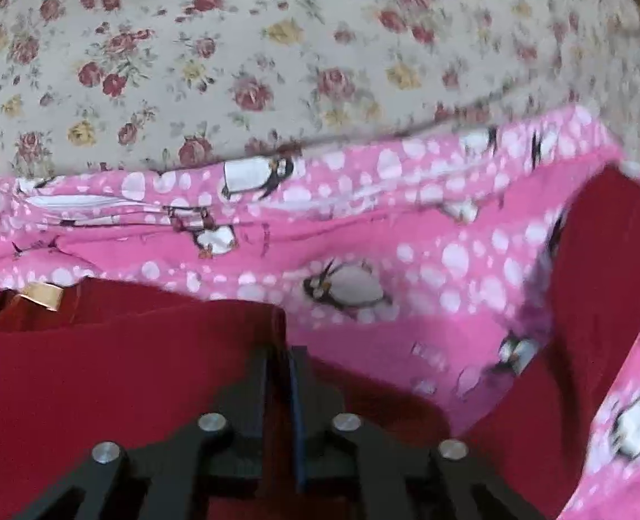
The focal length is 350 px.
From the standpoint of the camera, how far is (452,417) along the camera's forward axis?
150 mm

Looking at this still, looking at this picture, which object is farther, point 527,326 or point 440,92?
point 440,92

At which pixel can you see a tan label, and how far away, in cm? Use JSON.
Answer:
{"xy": [41, 296], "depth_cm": 19.1}

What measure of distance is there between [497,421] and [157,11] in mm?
362

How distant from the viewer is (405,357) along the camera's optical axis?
0.581 feet

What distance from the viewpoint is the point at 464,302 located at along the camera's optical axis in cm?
20.5

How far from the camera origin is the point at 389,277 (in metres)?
0.223

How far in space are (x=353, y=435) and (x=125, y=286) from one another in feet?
0.620

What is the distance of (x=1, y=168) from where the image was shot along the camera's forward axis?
0.652 feet

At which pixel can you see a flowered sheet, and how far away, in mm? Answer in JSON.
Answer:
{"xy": [234, 53], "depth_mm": 222}

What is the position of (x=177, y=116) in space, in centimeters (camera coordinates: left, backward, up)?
(10.2, -22.1, 10.7)

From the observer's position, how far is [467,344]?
0.183 m

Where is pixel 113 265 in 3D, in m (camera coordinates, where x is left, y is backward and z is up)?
(0.150, -0.220, -0.004)

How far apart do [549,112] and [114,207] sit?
0.381 meters

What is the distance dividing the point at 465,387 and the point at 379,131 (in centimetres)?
18.0

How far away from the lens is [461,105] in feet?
0.796

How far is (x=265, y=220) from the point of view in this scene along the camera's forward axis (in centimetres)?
24.2

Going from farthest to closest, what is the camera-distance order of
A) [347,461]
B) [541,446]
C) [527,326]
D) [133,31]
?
[133,31]
[527,326]
[541,446]
[347,461]

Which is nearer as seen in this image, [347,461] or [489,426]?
[347,461]
